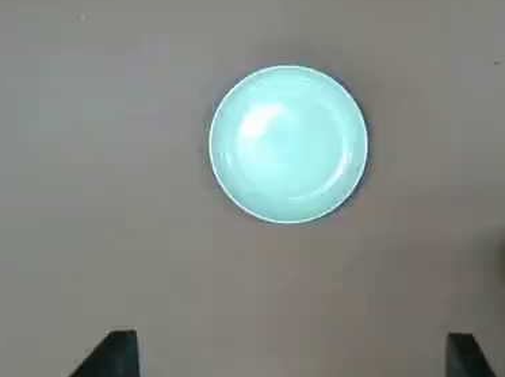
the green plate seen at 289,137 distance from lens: 68.2 cm.
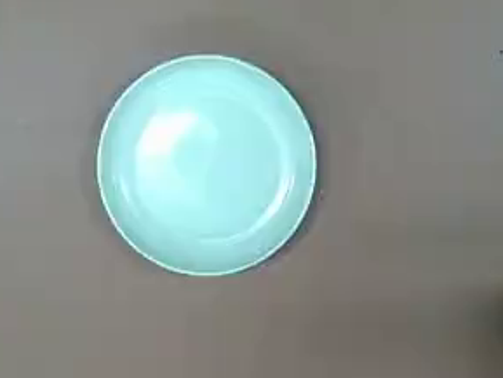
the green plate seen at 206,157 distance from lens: 63.2 cm.
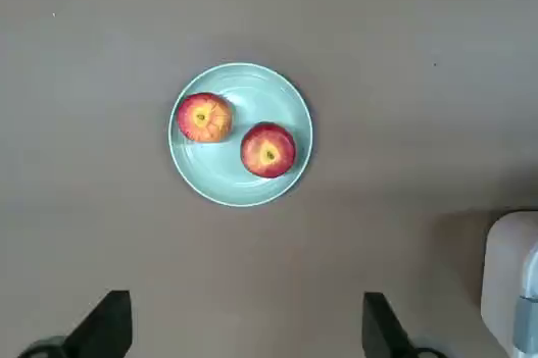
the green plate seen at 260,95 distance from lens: 55.8 cm.
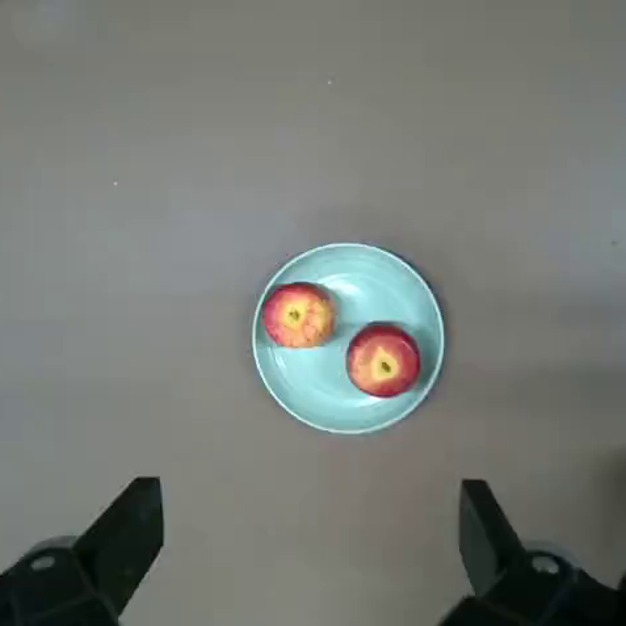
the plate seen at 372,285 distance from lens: 54.1 cm.
